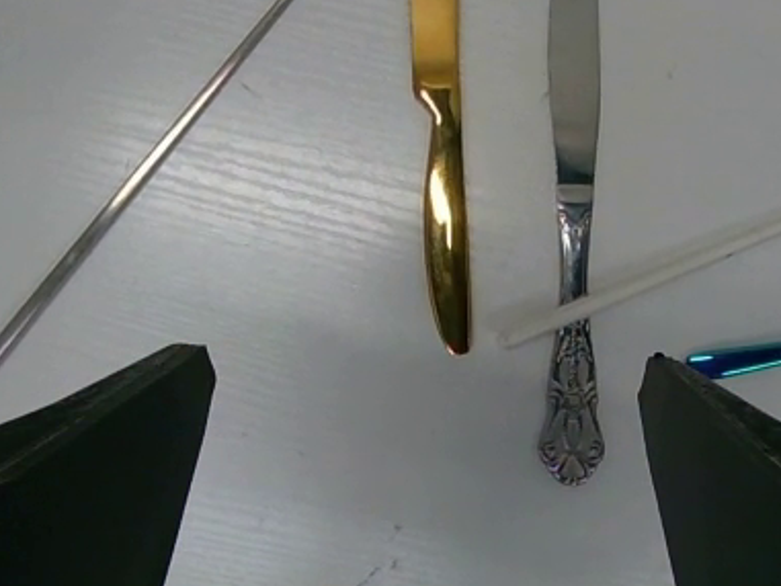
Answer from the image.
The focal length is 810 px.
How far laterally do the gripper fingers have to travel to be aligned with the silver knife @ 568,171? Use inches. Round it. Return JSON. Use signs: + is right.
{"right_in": 2}
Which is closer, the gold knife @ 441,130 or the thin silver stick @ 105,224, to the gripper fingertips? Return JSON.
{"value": "gold knife"}
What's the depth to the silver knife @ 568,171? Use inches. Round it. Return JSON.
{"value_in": 13}
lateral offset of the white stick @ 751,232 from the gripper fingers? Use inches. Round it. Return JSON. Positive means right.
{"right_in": 5}
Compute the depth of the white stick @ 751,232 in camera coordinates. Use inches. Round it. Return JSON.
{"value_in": 13}
